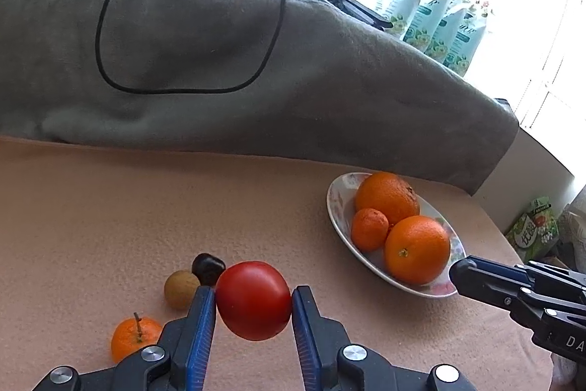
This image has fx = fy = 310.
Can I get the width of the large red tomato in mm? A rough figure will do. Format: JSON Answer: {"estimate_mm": 29}
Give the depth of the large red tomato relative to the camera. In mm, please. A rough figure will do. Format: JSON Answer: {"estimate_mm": 113}
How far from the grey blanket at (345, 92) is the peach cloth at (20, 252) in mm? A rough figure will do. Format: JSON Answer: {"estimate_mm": 335}
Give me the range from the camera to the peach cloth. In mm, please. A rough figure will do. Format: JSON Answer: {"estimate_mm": 186}
